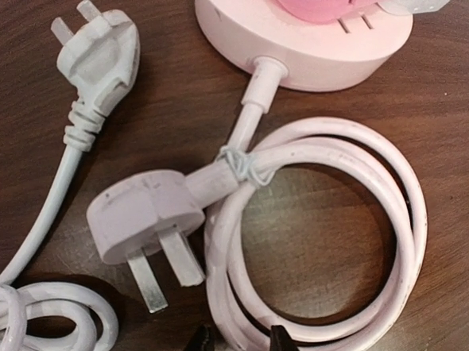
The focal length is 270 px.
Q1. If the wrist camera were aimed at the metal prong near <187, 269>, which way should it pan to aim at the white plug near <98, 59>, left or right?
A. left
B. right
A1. A

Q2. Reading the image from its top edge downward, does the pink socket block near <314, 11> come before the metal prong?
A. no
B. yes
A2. B

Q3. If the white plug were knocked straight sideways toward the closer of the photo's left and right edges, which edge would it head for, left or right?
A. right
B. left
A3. B

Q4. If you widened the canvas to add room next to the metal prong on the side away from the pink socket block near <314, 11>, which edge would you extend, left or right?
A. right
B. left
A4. B

